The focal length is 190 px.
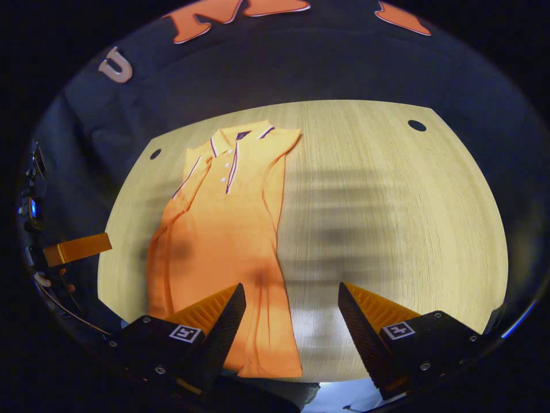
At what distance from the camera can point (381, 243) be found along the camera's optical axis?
0.238 m

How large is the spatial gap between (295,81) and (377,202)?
43.4cm

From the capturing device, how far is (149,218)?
0.388 metres

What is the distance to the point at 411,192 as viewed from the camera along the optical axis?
26.3cm

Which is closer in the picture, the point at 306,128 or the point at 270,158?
the point at 270,158

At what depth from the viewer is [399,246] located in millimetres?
227

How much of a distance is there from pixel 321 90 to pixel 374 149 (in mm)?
281

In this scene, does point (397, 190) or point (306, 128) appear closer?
point (397, 190)

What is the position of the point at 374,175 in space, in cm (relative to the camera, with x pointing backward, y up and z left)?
(-29.9, 6.5, -18.2)

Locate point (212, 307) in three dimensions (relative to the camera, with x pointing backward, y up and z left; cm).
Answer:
(-10.3, -7.6, 4.3)

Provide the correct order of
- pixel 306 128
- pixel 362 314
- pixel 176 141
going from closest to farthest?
pixel 362 314 → pixel 306 128 → pixel 176 141

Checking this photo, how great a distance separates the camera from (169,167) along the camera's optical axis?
47.3 cm

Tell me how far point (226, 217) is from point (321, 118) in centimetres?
36.6

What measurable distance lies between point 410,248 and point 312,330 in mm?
201

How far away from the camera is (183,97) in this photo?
457mm

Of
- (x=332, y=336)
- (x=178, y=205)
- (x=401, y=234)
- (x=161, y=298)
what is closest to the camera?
(x=332, y=336)

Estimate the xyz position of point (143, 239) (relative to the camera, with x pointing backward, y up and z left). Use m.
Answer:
(-0.362, -0.088, 0.325)

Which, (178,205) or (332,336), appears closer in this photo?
(332,336)

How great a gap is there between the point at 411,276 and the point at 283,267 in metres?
0.199

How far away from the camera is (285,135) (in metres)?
0.399

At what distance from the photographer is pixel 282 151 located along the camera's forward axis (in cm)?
36.8

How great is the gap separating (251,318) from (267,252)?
120mm

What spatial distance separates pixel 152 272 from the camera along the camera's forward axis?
29.3cm
